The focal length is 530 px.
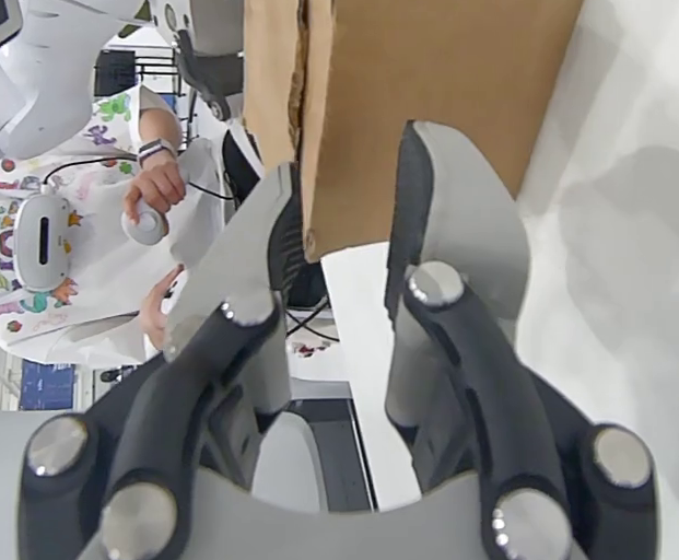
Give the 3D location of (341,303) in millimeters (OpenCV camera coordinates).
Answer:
(2, 14, 402)

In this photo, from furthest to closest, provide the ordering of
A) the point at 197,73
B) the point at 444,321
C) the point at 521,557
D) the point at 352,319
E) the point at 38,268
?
the point at 38,268, the point at 352,319, the point at 197,73, the point at 444,321, the point at 521,557

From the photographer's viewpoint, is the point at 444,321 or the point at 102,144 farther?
the point at 102,144

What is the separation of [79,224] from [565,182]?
0.881 meters

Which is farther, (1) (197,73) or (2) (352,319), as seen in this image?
(2) (352,319)

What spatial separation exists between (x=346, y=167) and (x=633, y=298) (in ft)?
0.273

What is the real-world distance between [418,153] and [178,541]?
7.7 cm

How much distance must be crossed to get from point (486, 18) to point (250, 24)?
0.287 ft

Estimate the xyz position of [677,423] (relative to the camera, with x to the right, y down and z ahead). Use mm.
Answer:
(82, 35, 130)

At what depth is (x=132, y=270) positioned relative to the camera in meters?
0.903

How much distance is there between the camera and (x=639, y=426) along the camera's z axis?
0.468 ft

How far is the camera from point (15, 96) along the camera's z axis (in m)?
0.469

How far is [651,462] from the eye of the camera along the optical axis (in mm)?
71

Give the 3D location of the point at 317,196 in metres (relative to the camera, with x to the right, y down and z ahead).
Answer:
(-0.006, -0.024, 0.143)

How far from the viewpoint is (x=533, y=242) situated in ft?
0.557

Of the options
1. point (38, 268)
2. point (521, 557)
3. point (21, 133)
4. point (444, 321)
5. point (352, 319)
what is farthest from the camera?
point (38, 268)

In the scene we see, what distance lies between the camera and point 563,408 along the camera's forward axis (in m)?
0.081

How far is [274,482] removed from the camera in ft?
1.770

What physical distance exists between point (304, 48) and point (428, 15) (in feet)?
0.109

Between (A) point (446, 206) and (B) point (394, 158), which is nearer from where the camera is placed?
(A) point (446, 206)

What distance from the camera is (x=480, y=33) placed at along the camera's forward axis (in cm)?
12.3

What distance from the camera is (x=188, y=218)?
3.013 ft

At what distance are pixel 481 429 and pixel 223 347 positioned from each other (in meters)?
0.039
